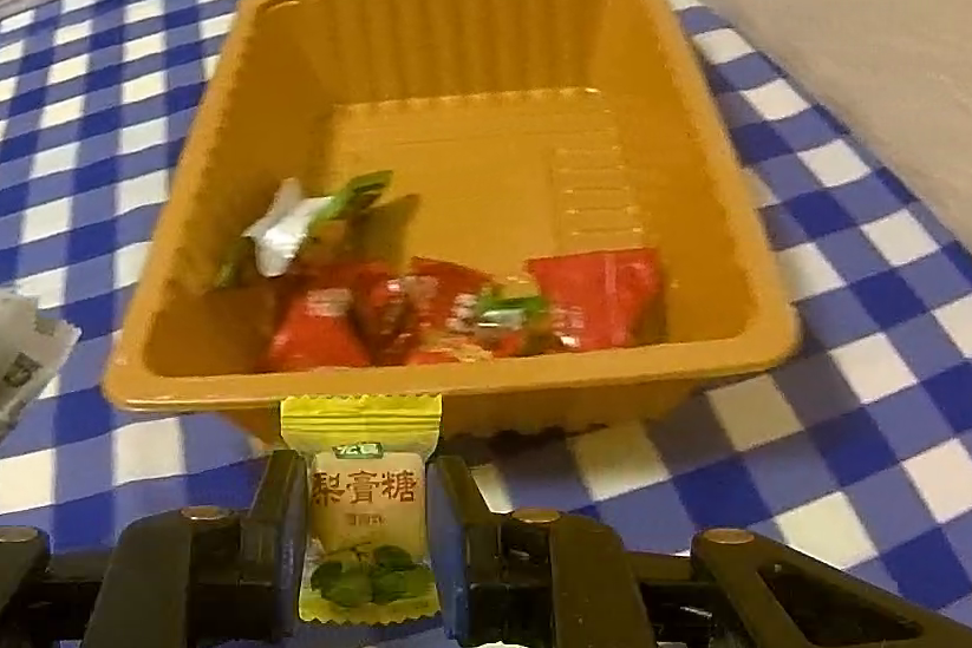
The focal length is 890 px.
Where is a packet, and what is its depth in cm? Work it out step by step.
Pixel: (365, 447)
Endpoints: (361, 395), (364, 622)
Apparent size = sqrt((364 - 361)**2 + (622 - 395)**2) = 227 px
True size ~ 3.9 cm
Depth = focal length * true size / apparent size = 890 * 3.9 / 227 = 15.3 cm
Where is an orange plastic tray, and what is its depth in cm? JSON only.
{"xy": [535, 106], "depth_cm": 44.8}
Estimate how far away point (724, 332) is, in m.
0.271
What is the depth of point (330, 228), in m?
0.361
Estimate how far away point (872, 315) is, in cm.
31.3
